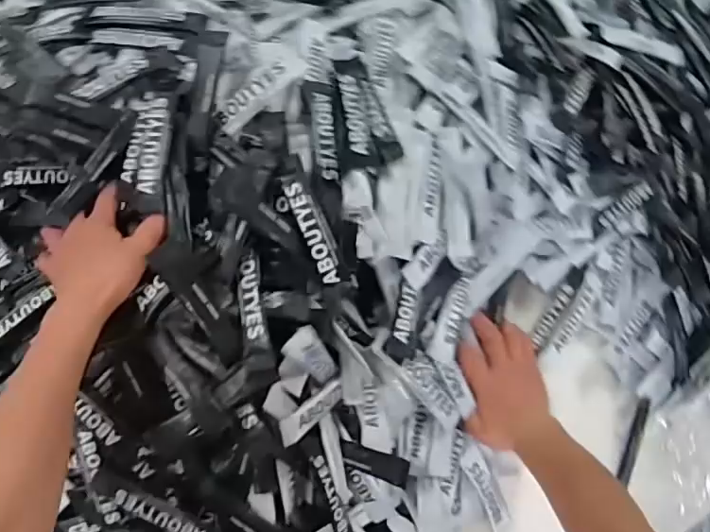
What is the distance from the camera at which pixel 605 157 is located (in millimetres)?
635

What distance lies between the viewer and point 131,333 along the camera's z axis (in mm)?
454

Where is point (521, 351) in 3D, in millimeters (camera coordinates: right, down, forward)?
(173, 80, 577)

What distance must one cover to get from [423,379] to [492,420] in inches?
3.79

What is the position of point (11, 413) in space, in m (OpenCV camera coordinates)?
(-0.216, 0.090, 0.314)

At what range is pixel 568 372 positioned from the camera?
0.637 meters

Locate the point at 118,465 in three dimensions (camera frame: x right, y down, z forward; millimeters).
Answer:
(-193, 165, 433)

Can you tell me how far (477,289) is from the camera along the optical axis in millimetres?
581

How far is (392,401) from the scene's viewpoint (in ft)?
1.690

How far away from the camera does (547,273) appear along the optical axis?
0.613 meters

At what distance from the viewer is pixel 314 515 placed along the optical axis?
1.632 feet

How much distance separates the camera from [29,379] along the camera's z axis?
0.333 metres

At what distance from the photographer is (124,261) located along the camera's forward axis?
423mm
